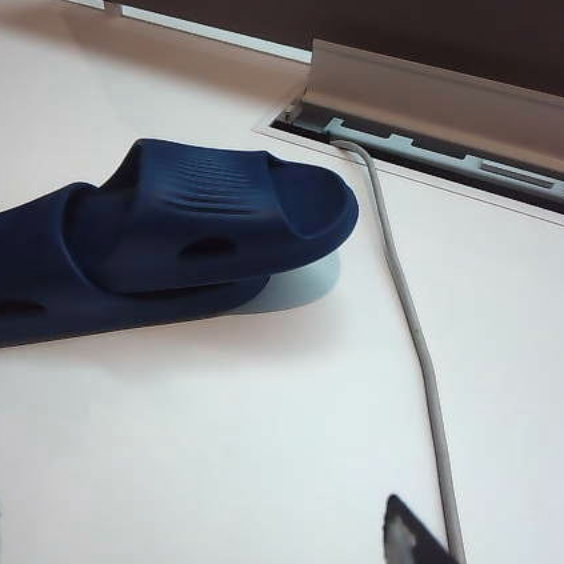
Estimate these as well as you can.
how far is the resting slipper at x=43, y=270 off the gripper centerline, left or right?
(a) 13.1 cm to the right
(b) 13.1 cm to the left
(b)
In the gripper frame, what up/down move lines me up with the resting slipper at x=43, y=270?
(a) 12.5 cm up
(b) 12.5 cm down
(b)
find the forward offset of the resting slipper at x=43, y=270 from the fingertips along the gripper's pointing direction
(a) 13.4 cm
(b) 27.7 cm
(b)
